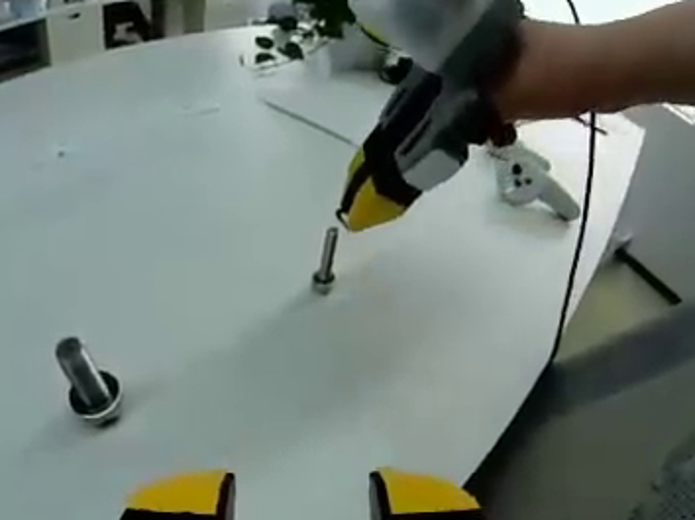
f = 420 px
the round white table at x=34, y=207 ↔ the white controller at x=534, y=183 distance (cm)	62.2
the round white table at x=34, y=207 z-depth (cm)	36.8
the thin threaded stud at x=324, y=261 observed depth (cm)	32.9
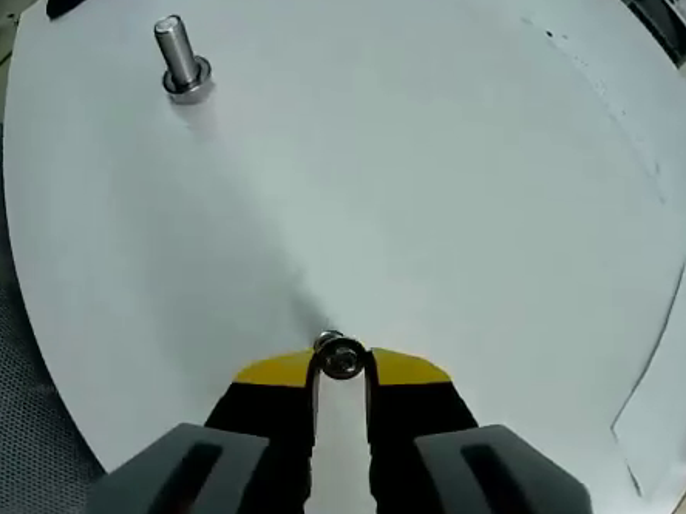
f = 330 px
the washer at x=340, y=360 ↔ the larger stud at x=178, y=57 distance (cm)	19.4
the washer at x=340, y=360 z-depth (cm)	12.8
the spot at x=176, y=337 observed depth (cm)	16.8
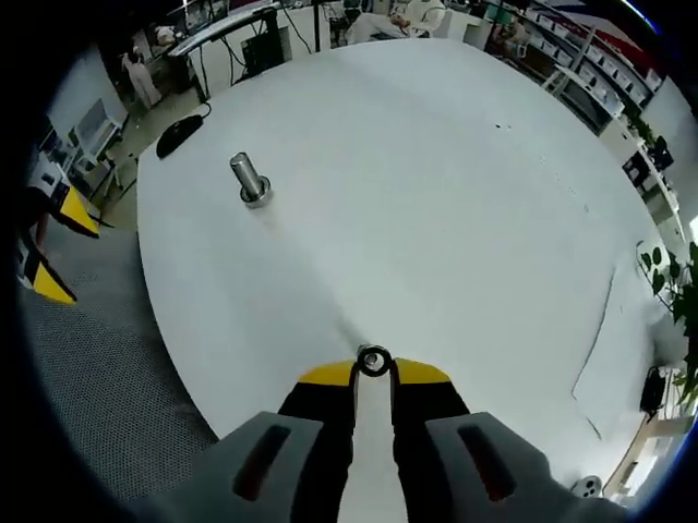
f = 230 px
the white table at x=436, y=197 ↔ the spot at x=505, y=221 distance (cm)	9.2
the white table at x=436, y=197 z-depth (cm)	24.4
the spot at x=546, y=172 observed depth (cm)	28.1
